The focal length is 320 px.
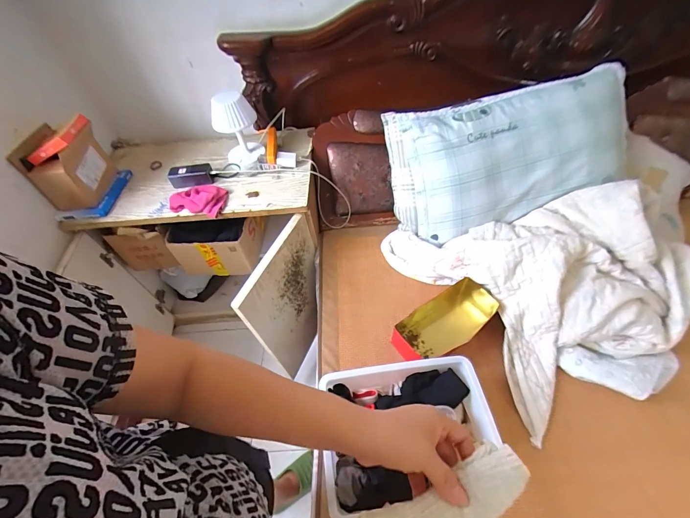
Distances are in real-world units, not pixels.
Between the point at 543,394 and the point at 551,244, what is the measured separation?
37.7cm

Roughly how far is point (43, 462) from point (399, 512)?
0.921ft

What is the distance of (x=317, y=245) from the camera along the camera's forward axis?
1.143 meters

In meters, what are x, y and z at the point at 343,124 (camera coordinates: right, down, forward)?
(-0.006, -0.466, 1.120)

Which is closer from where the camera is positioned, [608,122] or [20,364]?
[20,364]

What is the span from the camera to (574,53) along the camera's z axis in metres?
1.011

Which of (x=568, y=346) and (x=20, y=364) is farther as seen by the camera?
(x=568, y=346)

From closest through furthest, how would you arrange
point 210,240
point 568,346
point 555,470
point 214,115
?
point 555,470 < point 568,346 < point 214,115 < point 210,240

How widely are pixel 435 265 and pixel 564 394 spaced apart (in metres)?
0.451

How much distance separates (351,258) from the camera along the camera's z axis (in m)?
1.102

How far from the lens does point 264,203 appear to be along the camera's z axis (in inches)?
38.22

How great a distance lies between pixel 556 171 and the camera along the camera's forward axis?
0.932m

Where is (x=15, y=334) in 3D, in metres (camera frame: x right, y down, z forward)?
(-0.199, 0.046, 0.196)

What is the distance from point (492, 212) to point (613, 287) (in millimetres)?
353

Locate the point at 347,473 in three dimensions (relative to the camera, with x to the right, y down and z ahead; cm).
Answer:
(0.4, 41.7, 63.0)

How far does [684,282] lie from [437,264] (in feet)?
1.903

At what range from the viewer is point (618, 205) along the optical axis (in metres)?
0.798

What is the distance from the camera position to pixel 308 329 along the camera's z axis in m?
1.196

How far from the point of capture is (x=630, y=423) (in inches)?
29.13

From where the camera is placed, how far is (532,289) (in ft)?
2.771

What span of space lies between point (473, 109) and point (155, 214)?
0.988 m

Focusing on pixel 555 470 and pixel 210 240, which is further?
pixel 210 240

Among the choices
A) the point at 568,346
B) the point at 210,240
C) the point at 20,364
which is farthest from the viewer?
the point at 210,240
